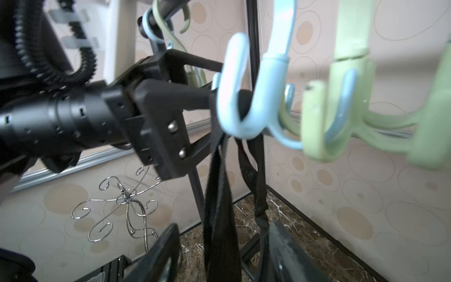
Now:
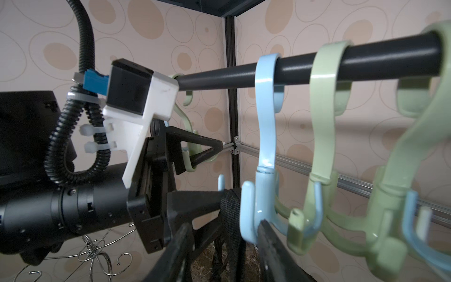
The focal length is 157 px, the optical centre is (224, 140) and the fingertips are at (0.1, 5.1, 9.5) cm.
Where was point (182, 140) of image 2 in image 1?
[185, 63]
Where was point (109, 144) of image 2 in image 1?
[89, 41]
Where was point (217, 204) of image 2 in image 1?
[204, 99]
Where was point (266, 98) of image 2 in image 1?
out of view
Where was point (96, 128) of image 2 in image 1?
[68, 13]
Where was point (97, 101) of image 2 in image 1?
out of view
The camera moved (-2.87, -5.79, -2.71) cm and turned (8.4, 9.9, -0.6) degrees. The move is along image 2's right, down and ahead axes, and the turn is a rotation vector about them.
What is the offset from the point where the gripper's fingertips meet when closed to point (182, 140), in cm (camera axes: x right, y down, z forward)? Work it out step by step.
Same point in image 1: (185, 63)
Lens distortion: small, but non-square pixels can throw off triangulation
Depth ≈ 21.1 cm
Right of the camera = (x - centre x) × depth / focal length = (182 - 224) × 21.1 / 157 = -5.6 cm
Down from the camera = (y - centre y) × depth / focal length = (140 - 140) × 21.1 / 157 = 0.0 cm
From the fingertips = (right, down, depth) - fingertips = (-5.6, 0.0, 21.1) - (0.1, 5.1, 9.5) = (-5.7, -5.1, 11.6) cm
Between the fingers? no
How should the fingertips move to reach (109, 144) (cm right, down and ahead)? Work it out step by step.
Same point in image 1: (89, 41)
Lens distortion: small
Without the rotation = (89, 41) rotated by (-8.4, -9.9, 0.6) degrees = (50, 55)
Parallax in y = 55 - 144 = -89 px
Pixels from centre = 55 - 140 = -85 px
Depth = (focal length × move down - pixels from centre × move ahead) / parallax = (157 × (-5.79) - (-85) × (-2.71)) / (-89) = (-909.03 - 230.35) / (-89) = -1139.38 / (-89) = 12.8 cm
Right of the camera = (x - centre x) × depth / focal length = (109 - 224) × 12.8 / 157 = -9.4 cm
Down from the camera = (y - centre y) × depth / focal length = (144 - 140) × 12.8 / 157 = 0.3 cm
From the fingertips = (right, down, depth) - fingertips = (-9.4, 0.3, 12.8) - (0.1, 5.1, 9.5) = (-9.5, -4.8, 3.3) cm
Between the fingers? no
